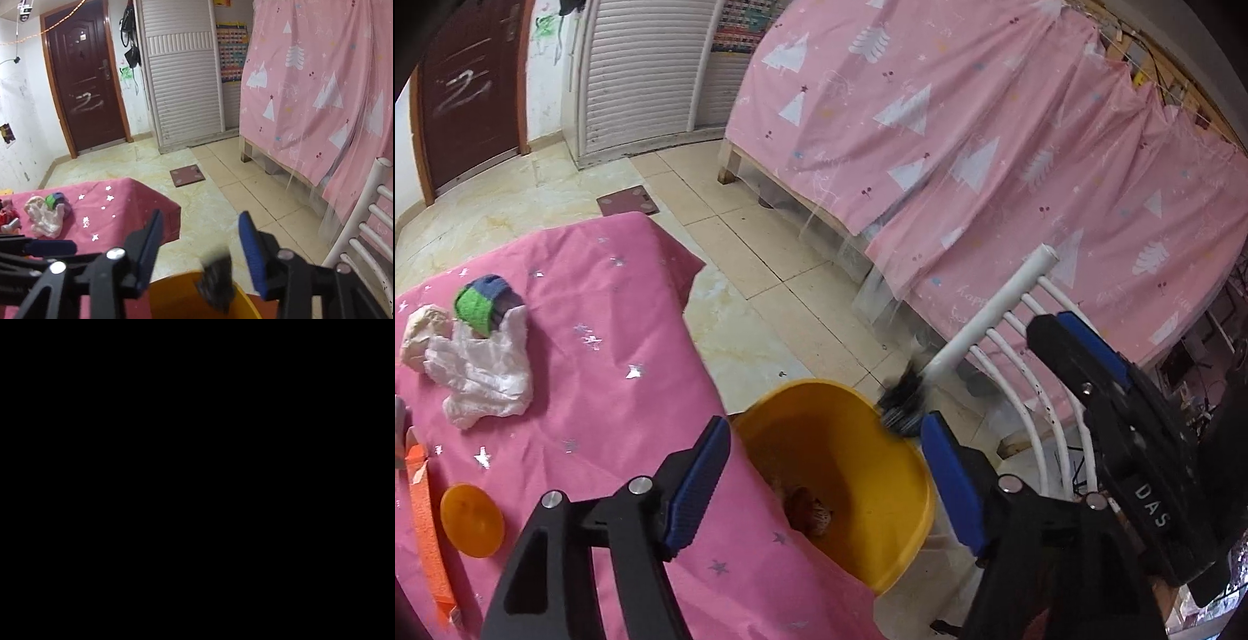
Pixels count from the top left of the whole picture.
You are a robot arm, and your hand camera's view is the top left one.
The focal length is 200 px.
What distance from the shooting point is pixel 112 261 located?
67 mm

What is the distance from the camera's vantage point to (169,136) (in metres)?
2.140

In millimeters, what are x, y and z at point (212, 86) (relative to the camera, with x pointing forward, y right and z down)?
(2039, 165, -773)

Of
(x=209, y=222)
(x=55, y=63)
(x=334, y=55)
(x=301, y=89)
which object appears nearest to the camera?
(x=334, y=55)

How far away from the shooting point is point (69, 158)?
242.4cm

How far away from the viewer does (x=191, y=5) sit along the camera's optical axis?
1588 mm

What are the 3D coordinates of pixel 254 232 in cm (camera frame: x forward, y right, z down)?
(9.1, 2.8, 3.6)

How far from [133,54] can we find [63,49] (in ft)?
3.792

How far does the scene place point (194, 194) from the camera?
5.000 ft

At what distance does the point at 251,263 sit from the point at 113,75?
8.512 ft

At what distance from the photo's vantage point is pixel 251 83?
4.800ft

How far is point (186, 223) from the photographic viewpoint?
127.7 cm

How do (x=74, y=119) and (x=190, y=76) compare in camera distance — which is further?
(x=74, y=119)

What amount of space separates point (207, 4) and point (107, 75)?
144.8 cm

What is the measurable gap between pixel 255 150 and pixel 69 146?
2.314m

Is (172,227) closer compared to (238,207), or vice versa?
(172,227)

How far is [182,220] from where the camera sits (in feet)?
4.247
